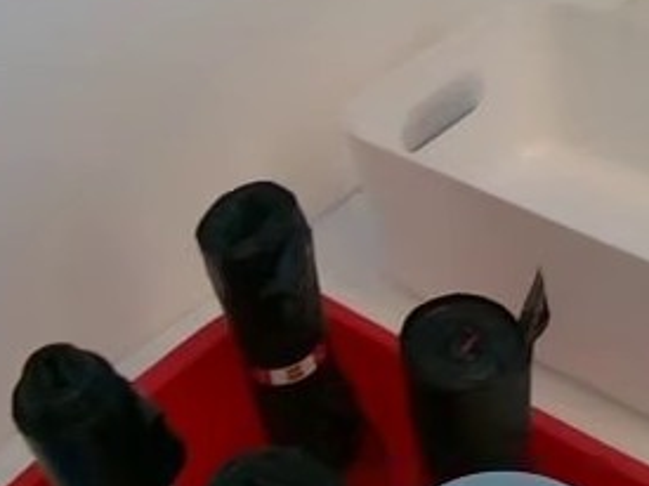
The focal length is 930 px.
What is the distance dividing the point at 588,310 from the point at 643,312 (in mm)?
33

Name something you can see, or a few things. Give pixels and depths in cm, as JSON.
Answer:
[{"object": "rolls", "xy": [260, 281], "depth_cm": 37.0}]

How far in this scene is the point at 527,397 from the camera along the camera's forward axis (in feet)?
1.027

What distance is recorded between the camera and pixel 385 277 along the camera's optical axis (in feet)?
1.906

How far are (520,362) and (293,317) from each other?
11.5 centimetres

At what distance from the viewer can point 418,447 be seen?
32.9 cm

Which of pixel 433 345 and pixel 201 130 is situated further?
pixel 201 130

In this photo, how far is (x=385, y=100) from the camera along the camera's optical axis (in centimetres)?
55.7

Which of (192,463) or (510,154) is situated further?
(510,154)

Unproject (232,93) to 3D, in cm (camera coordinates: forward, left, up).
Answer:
(55.0, 5.1, 8.6)

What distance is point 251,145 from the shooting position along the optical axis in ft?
1.885

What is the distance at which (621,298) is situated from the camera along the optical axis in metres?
0.420

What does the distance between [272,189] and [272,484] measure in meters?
0.148

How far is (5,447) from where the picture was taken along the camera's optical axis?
531 millimetres

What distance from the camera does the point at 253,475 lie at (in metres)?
0.278

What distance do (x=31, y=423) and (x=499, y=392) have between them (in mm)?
155

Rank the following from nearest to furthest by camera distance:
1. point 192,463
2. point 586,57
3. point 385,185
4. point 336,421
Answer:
point 336,421, point 192,463, point 385,185, point 586,57

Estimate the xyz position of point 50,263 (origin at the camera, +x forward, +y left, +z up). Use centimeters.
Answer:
(50.8, 13.9, -1.1)
